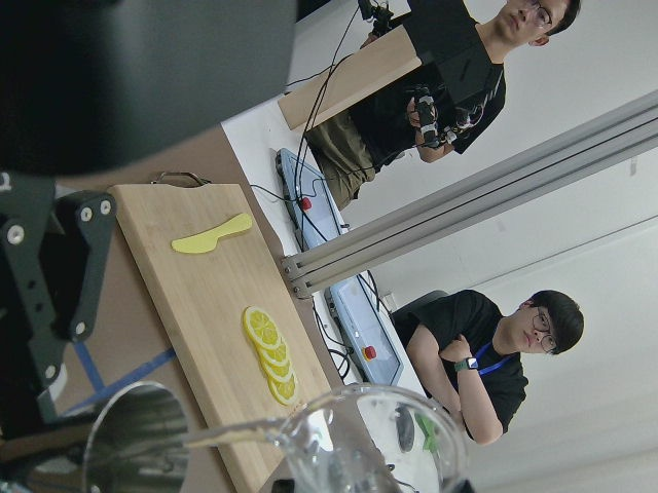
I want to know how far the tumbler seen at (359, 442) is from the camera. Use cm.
15.1 centimetres
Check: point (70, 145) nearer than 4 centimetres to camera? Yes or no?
no
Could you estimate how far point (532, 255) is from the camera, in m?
2.434 metres
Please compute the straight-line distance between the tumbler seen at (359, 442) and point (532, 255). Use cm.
250.2 centimetres
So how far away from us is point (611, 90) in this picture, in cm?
219.7 centimetres
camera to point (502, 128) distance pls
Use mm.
2365 millimetres
